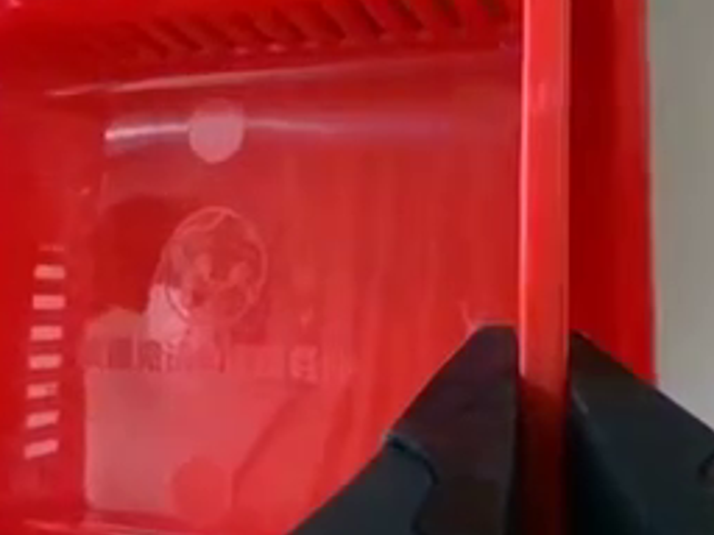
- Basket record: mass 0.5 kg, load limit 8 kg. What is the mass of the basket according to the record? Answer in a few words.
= 0.5 kg
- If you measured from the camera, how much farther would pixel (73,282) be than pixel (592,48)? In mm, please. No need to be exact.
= 67
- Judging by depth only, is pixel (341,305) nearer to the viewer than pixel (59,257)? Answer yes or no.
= Yes
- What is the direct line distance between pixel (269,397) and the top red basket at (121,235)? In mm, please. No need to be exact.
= 44
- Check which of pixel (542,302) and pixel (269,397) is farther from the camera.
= pixel (269,397)
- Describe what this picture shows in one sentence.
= A close, slightly blurry view looks down into an empty red plastic basket with slotted sides, with dark gripper fingers around its rim at the lower right.
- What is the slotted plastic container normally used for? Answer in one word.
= Storage
